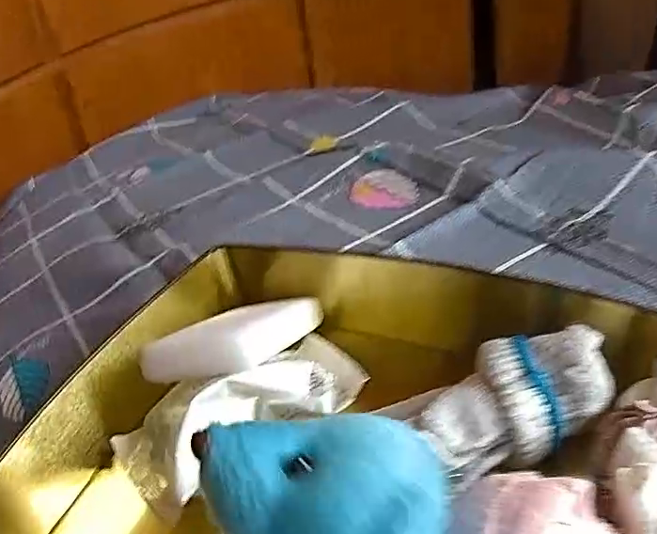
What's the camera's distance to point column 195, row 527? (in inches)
About 9.0 in
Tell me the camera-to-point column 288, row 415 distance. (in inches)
About 9.1 in
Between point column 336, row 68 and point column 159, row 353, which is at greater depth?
Point column 336, row 68
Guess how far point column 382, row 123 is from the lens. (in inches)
About 24.5 in
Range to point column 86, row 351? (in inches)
About 14.4 in
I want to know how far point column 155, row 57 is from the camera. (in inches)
About 31.7 in
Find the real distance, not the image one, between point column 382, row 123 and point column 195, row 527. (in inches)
About 19.3 in
